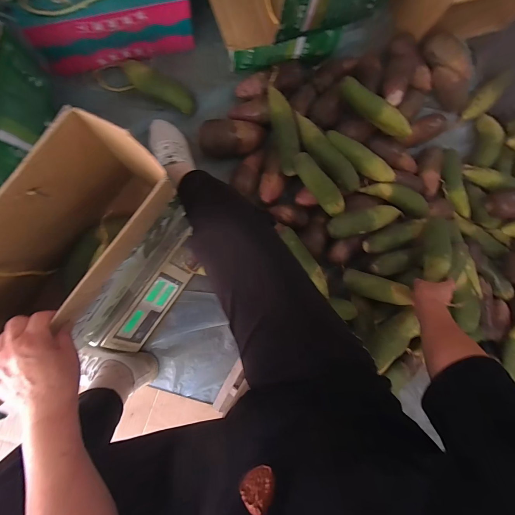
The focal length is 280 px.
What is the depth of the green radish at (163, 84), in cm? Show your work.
Edge pixels: (121, 66), (196, 106)
Physical size ≈ 19.8 cm
Size in the image = √((196 − 121)² + (106 − 66)²) = 85 px
Distance = focal length × physical size / size in the image = 280 × 19.8 / 85 = 65.2 cm
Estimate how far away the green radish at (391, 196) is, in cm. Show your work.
Edge pixels: (366, 185), (427, 215)
Physical size ≈ 17.2 cm
Size in the image = √((427 − 366)² + (215 − 185)²) = 68 px
Distance = focal length × physical size / size in the image = 280 × 17.2 / 68 = 70.8 cm
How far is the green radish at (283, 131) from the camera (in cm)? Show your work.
Edge pixels: (275, 88), (290, 176)
Physical size ≈ 20.7 cm
Size in the image = √((290 − 275)² + (176 − 88)²) = 89 px
Distance = focal length × physical size / size in the image = 280 × 20.7 / 89 = 65.1 cm
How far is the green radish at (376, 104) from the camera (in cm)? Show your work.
Edge pixels: (340, 82), (409, 135)
Physical size ≈ 22.1 cm
Size in the image = √((409 − 340)² + (135 − 82)²) = 87 px
Distance = focal length × physical size / size in the image = 280 × 22.1 / 87 = 71.1 cm
